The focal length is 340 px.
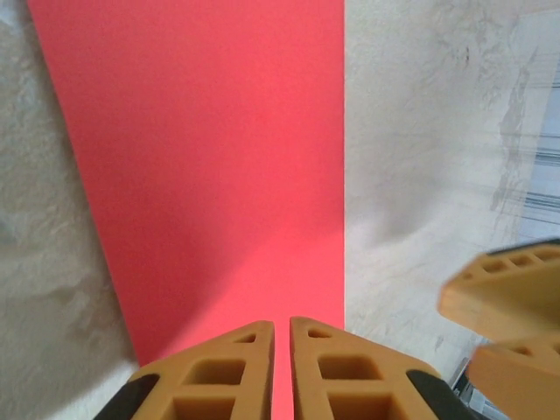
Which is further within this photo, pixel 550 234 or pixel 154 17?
pixel 550 234

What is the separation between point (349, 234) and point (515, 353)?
74mm

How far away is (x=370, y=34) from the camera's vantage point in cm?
13.6

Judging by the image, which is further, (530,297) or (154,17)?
(530,297)

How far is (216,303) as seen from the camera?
0.354 ft

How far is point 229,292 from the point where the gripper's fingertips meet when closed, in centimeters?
2.5

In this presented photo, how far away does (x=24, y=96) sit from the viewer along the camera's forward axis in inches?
2.45

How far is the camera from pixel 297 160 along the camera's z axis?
12.1 centimetres

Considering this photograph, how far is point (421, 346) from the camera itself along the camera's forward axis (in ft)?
0.940

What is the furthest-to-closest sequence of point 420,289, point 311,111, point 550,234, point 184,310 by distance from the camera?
point 550,234 > point 420,289 > point 311,111 > point 184,310

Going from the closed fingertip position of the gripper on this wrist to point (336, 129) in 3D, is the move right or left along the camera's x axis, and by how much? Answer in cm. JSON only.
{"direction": "right", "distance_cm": 2.3}

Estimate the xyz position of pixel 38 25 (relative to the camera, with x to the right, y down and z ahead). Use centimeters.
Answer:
(-4.3, -3.3, 6.1)

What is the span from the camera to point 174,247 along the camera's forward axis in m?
0.092

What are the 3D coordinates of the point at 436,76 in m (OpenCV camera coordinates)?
(0.089, -0.073, 0.189)

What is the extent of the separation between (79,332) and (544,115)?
2.019ft

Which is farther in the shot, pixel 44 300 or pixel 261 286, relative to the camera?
pixel 261 286

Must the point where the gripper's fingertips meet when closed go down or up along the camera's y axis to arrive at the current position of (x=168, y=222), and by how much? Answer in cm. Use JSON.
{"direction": "up", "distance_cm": 3.0}

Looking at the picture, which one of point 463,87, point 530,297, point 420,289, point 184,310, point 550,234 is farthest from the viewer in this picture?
point 550,234

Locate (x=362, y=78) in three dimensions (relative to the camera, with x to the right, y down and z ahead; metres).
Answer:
(0.035, -0.053, 0.138)

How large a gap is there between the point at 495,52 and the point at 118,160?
0.290m

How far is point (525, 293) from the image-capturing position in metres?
0.153

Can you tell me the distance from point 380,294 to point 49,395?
6.54 inches

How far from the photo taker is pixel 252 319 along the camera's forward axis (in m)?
0.122

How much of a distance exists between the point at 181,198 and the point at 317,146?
0.190 feet

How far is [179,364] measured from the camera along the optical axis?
2.66 inches

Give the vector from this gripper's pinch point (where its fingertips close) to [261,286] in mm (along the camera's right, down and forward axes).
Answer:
(-6, -6, 28)

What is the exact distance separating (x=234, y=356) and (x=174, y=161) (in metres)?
0.049
